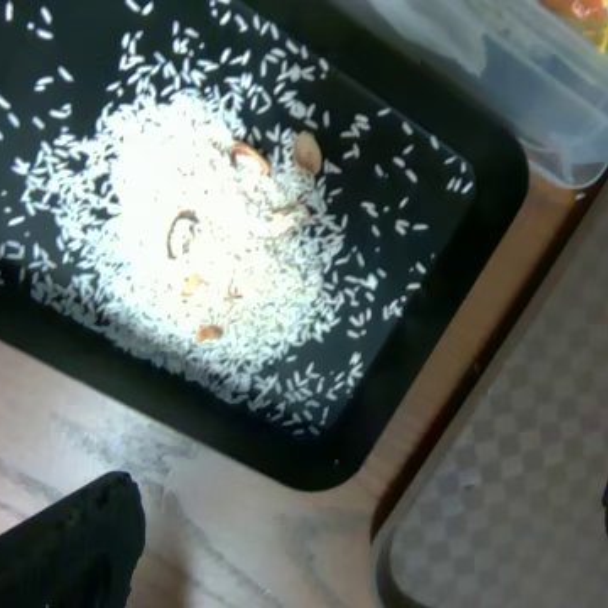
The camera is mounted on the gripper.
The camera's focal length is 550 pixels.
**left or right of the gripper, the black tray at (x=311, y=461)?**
Should be left.

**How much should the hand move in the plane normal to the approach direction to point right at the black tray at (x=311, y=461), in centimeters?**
Shift 2.8 cm left and 11.4 cm down.

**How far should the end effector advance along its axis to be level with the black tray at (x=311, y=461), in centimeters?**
13.6 cm ahead.

